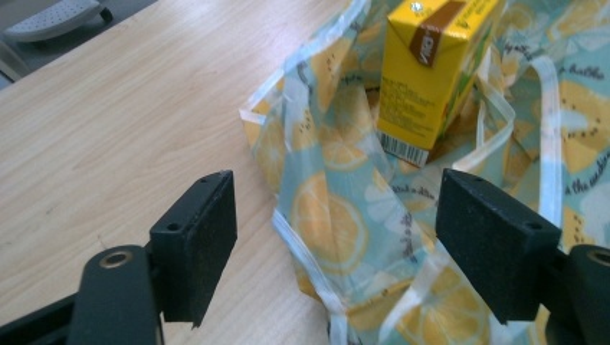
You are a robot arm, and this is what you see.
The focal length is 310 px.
What depth does the camera see the bag at (324, 209) at, in inches? Tell me briefly.
6 inches.
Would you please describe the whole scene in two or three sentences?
A yellow drink carton with a brown marking rests on a crumpled blue-green bag printed with orange slices and trimmed in white. The bag lies on a light wood-look surface, and the black fingers of a gripper reach in from the bottom of the view. Part of a grey object is visible in the top left corner.
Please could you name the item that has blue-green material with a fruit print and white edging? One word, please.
Bag
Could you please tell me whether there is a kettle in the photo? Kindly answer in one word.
No
